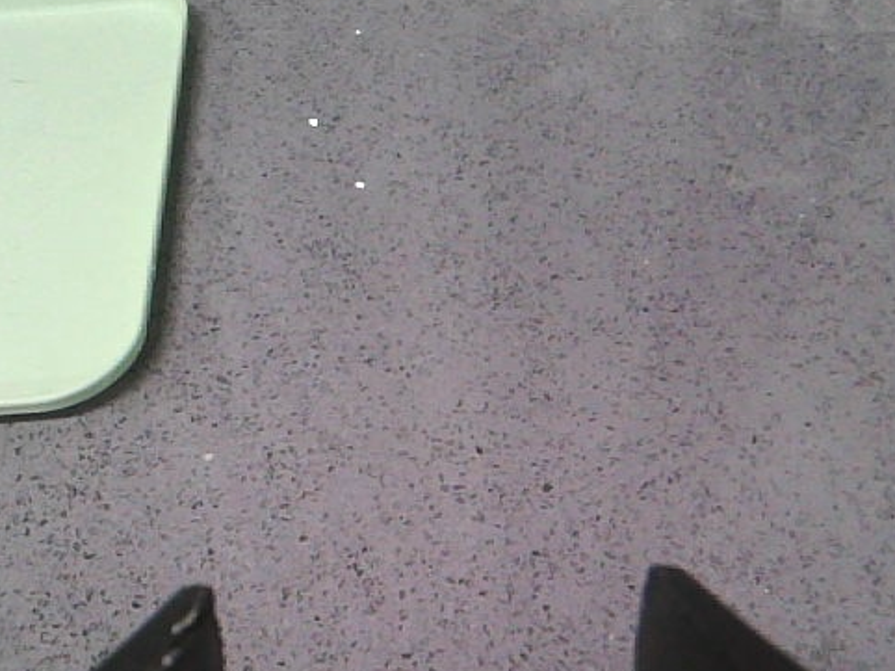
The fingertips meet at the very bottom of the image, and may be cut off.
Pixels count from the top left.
vertical aim offset for the light-green tray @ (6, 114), gripper frame ... 42 millimetres up
the light-green tray horizontal offset from tool tip ... 201 millimetres to the left
camera depth of the light-green tray ... 431 millimetres
